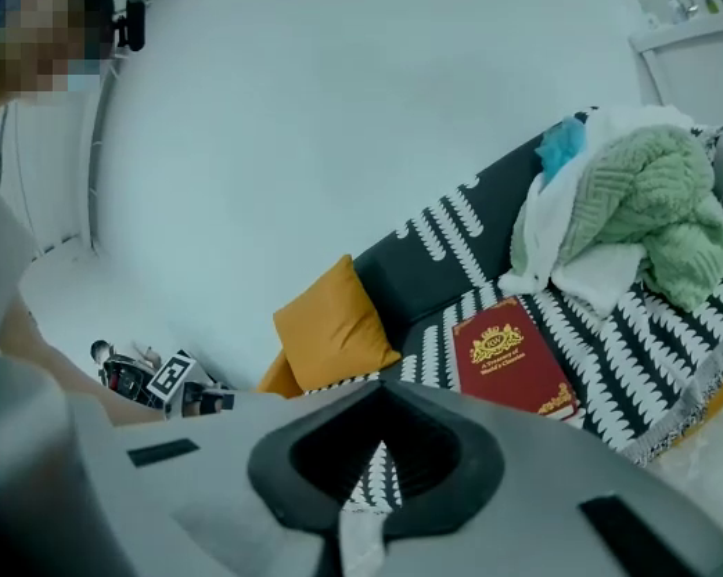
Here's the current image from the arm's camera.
the spot at pixel x=478, y=152 depth (centimeters): 45.5
the spot at pixel x=263, y=159 depth (centimeters): 66.0
the spot at pixel x=316, y=175 depth (centimeters): 63.3
